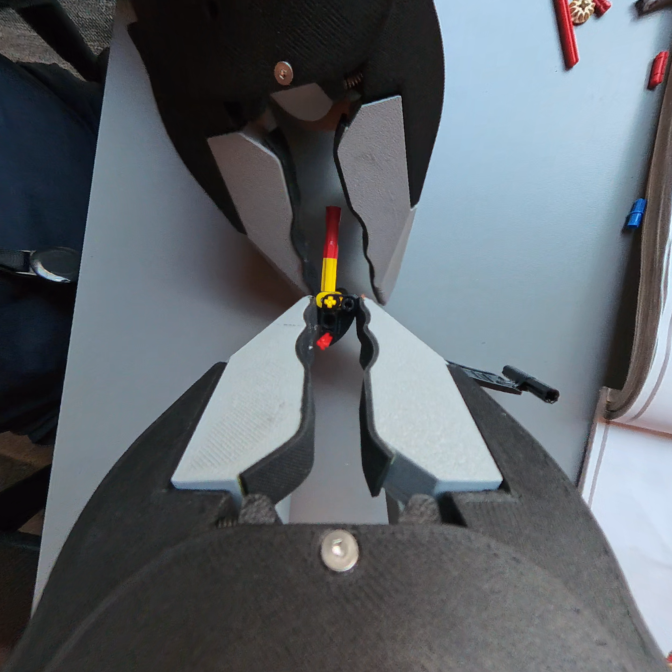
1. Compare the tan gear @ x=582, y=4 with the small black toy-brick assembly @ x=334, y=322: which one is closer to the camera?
the small black toy-brick assembly
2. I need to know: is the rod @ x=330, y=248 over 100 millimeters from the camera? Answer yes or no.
yes
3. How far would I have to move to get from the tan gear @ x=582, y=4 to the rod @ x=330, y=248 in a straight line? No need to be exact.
around 190 millimeters
